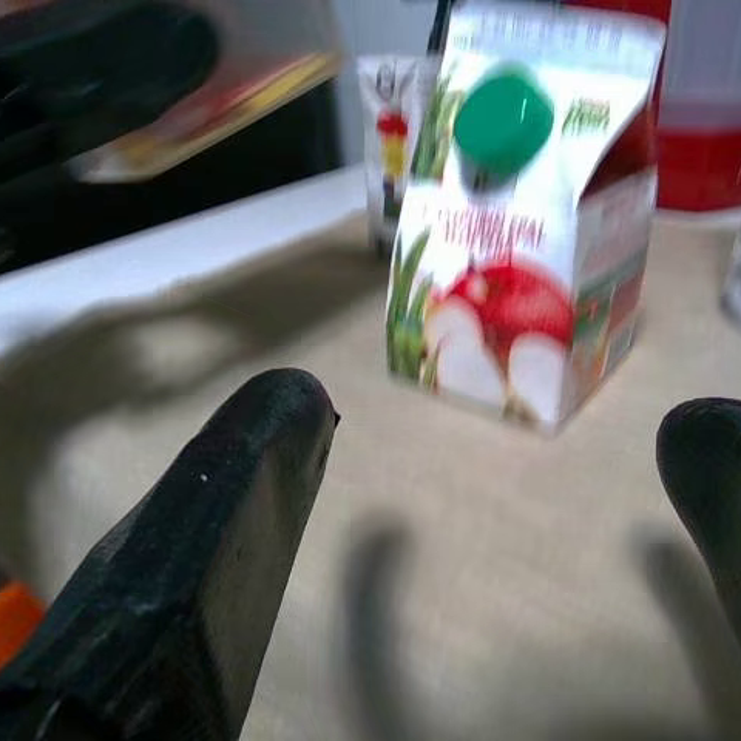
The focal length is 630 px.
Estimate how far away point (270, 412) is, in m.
0.08
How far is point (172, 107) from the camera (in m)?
0.15
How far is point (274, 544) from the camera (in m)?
0.08
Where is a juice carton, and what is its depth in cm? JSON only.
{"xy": [517, 216], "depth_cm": 17.5}
